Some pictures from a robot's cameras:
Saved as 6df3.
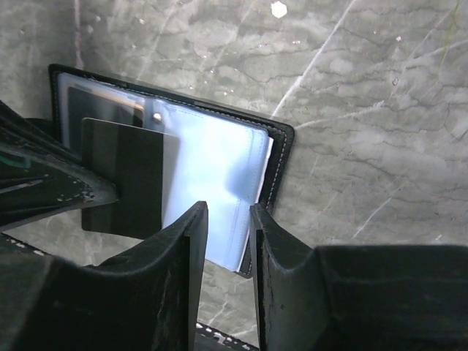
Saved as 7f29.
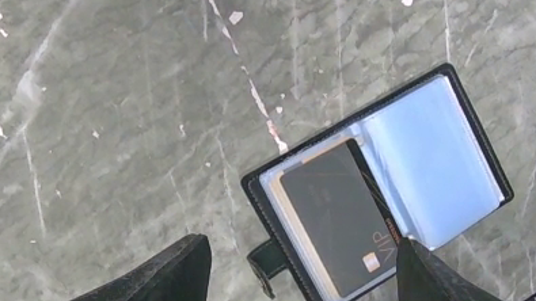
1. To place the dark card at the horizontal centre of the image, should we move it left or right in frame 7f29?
Left
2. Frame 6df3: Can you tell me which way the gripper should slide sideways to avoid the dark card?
Right
